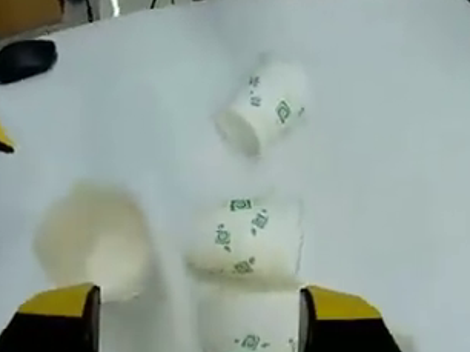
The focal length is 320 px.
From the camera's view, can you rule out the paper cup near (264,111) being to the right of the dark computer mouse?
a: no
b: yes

a: no

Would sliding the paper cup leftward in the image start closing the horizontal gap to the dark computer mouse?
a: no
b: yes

b: yes

